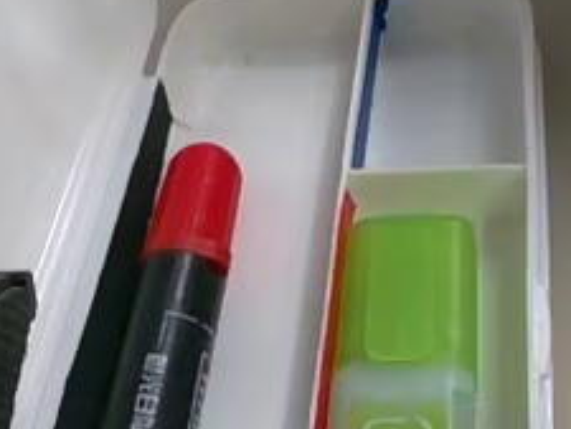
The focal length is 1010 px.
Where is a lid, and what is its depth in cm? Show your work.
Location: (407, 316)
Endpoints: (343, 293), (475, 293)
Size in the image = 475 - 343 = 132 px
Actual size ≈ 2.4 cm
Distance = focal length · actual size / size in the image = 1010 · 2.4 / 132 = 18.4 cm
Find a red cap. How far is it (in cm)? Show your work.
Location: (199, 196)
Endpoints: (158, 196), (233, 210)
Size in the image = √((233 - 158)² + (210 - 196)²) = 76 px
Actual size ≈ 1.5 cm
Distance = focal length · actual size / size in the image = 1010 · 1.5 / 76 = 19.9 cm
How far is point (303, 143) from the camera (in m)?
0.224
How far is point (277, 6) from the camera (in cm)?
23.8
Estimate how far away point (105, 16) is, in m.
0.221
